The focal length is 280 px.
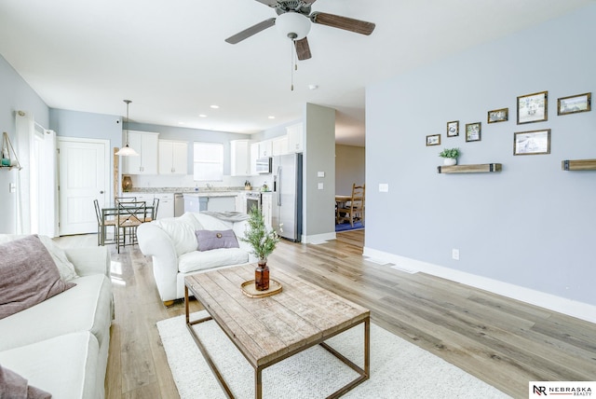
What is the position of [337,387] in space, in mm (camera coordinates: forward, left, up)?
(1620, -228, -1081)

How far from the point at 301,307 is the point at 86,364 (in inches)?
41.1

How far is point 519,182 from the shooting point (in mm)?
2867

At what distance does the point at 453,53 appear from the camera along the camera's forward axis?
3350mm

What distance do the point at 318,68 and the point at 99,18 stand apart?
243 cm

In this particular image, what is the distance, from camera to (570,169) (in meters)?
2.47

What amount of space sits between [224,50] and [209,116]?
10.9ft

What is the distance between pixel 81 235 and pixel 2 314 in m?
5.56

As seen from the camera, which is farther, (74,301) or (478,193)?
(478,193)

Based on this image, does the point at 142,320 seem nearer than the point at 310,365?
No

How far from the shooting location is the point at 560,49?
103 inches

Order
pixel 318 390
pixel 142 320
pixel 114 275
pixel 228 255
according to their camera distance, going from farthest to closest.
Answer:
pixel 114 275
pixel 228 255
pixel 142 320
pixel 318 390

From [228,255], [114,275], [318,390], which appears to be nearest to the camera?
[318,390]

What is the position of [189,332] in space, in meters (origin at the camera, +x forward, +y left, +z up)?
(2.20, 0.85, -1.04)

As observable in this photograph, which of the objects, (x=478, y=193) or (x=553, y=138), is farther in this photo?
(x=478, y=193)

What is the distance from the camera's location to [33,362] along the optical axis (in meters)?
1.11

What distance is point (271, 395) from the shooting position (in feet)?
5.08

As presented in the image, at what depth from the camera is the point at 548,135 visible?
2.66 m

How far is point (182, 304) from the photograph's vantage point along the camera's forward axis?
2.75m

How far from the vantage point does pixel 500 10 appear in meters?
2.51

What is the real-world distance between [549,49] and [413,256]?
2.65 metres

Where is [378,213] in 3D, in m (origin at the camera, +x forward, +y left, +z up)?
(4.37, -1.25, -0.22)

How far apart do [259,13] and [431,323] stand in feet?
10.3
